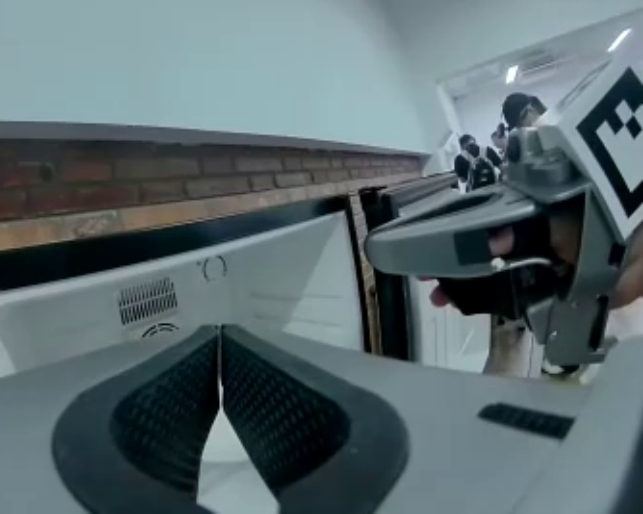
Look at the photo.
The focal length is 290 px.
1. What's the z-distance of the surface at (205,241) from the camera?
19.7 cm
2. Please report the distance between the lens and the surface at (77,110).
30.2 cm
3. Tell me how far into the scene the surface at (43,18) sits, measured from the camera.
21.7 cm
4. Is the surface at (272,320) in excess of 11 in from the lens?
yes
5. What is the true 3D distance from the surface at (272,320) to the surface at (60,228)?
42.0 cm
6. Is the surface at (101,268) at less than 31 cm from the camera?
yes
